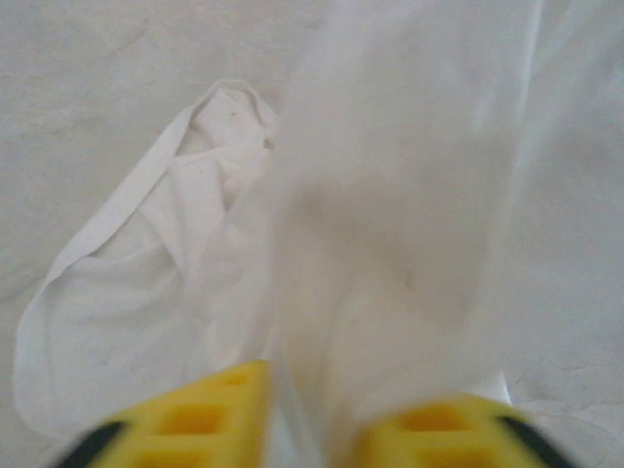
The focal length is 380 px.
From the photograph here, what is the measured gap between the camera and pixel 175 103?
33.6cm

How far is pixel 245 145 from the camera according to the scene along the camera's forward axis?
0.31m

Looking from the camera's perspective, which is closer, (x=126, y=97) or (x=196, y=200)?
(x=196, y=200)

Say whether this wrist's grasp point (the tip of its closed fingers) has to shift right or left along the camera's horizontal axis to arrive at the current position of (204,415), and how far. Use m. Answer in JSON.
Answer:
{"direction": "left", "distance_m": 0.019}

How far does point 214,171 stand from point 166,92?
0.12 meters

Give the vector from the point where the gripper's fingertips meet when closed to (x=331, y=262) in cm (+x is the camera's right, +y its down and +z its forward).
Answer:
(1.5, -1.9, 13.9)

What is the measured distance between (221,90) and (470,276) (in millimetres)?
251

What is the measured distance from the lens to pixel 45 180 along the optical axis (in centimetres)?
30.1

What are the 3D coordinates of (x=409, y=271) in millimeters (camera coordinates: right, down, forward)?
(66, 23, 247)

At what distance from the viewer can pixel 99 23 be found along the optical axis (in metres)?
0.37

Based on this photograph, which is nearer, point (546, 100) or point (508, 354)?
point (508, 354)

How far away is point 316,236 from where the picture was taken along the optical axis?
9.66 inches

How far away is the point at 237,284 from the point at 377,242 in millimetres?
95

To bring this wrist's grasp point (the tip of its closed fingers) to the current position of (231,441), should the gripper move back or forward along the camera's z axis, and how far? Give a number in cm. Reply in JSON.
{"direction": "back", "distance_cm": 3.4}

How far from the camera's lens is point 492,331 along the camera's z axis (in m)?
0.26

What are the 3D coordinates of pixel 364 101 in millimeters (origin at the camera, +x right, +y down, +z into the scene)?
(46, -107, 307)

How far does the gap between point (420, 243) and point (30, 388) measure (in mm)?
272

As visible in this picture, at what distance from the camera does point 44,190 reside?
0.30m

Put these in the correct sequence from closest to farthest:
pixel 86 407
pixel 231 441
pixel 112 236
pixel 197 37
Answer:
pixel 231 441, pixel 86 407, pixel 112 236, pixel 197 37

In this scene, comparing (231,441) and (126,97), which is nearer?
(231,441)

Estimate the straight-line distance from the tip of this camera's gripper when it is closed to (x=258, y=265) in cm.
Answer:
16.3

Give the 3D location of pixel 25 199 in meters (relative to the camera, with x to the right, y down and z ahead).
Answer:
(-0.218, -0.028, 0.294)

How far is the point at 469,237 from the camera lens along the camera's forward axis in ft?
0.89

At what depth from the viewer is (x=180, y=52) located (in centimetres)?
35.9

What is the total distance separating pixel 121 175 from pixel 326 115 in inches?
6.78

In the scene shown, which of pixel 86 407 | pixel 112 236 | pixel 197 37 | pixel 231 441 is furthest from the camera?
pixel 197 37

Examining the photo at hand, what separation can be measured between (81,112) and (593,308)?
43.8 cm
